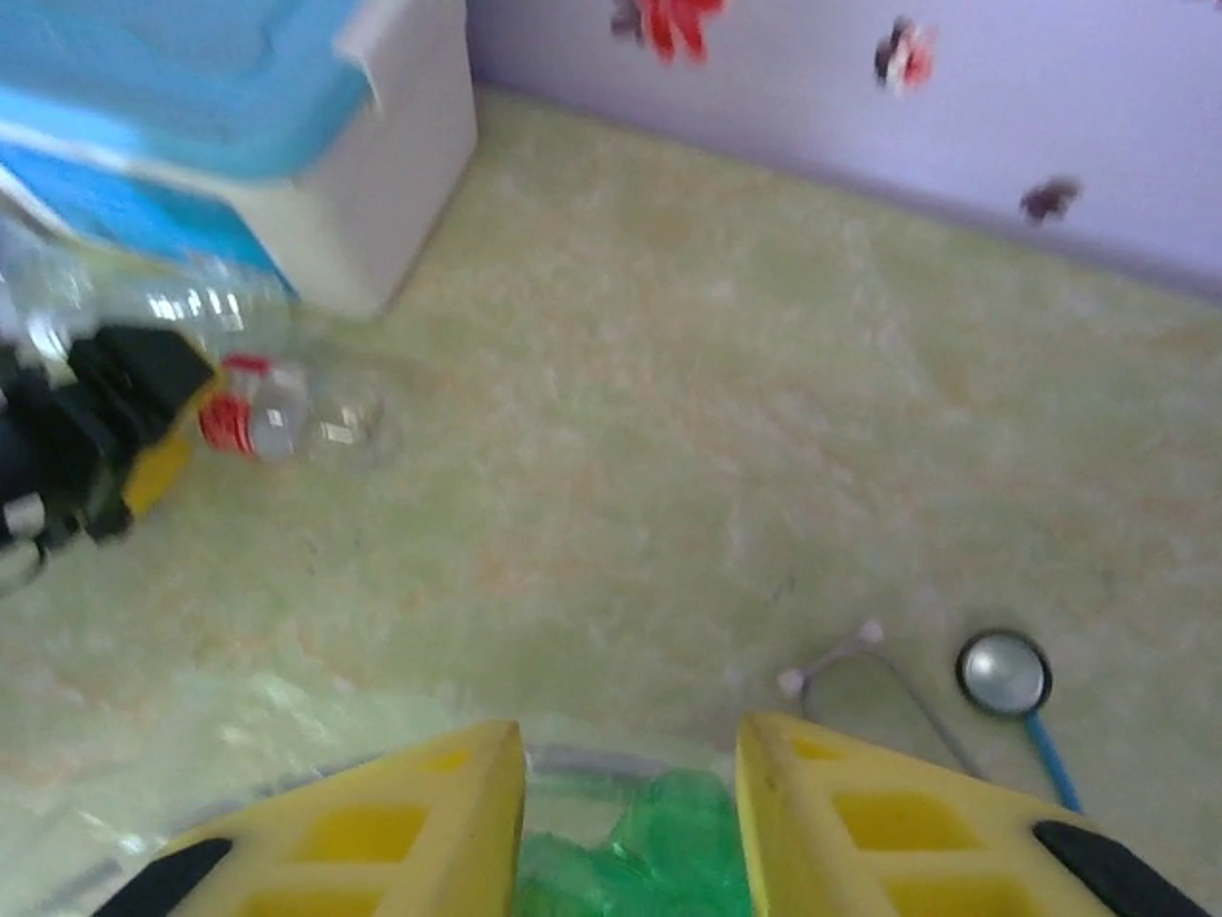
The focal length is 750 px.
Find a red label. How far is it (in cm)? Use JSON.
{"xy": [226, 415], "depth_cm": 41.8}
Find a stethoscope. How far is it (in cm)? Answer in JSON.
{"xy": [1003, 673], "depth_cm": 39.0}
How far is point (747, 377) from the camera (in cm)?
48.4
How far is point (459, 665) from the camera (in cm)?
41.5
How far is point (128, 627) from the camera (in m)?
0.425
